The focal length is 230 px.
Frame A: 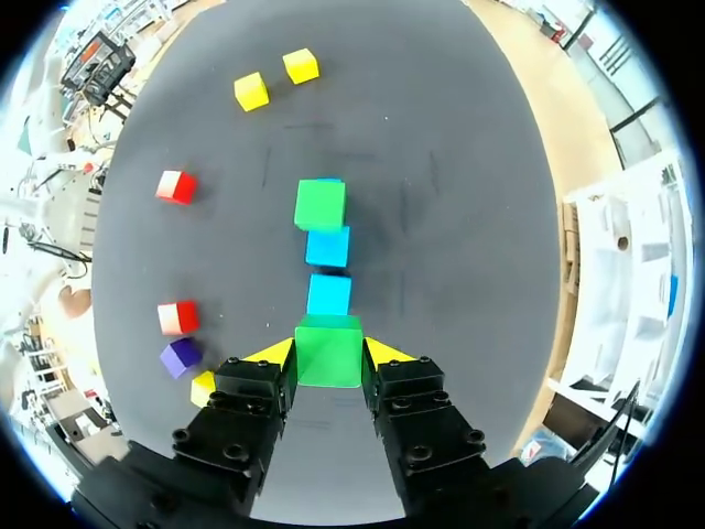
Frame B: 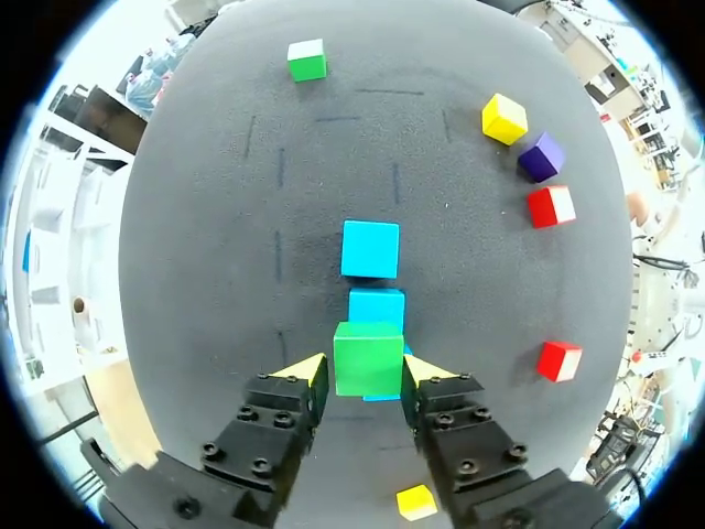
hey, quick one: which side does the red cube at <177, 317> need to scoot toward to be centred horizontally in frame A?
right
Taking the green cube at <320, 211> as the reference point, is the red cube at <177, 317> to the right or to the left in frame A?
left
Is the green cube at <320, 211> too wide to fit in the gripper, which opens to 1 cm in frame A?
yes
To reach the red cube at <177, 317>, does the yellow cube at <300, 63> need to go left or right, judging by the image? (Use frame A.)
left
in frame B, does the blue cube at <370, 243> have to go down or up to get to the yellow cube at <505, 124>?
up
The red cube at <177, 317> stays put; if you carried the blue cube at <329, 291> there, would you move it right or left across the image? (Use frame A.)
left
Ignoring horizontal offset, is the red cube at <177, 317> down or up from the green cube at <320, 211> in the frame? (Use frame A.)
down
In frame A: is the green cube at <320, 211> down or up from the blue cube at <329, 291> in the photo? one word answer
up
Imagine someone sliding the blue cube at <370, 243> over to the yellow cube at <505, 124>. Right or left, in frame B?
right
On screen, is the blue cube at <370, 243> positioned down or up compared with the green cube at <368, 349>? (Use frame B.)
up
